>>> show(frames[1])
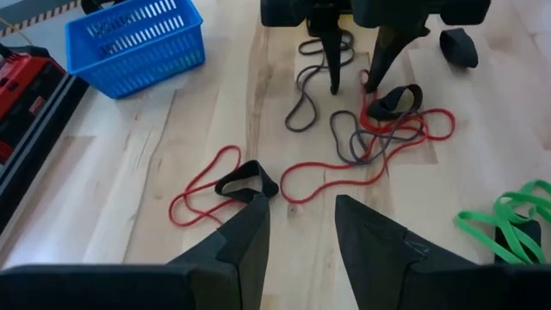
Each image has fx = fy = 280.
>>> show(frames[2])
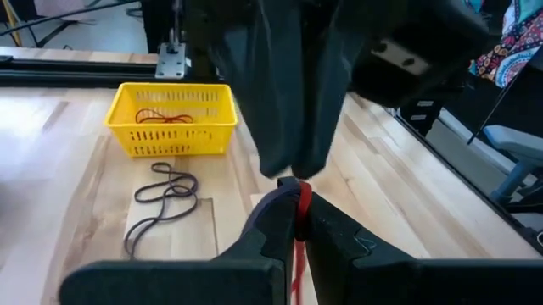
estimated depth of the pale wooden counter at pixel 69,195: 11.5 inches
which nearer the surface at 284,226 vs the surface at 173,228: the surface at 284,226
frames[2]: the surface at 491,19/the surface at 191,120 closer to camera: the surface at 191,120
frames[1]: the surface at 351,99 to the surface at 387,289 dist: 9.9 inches
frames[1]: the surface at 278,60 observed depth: 13.4 inches
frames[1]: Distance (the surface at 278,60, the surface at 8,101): 56.0 inches
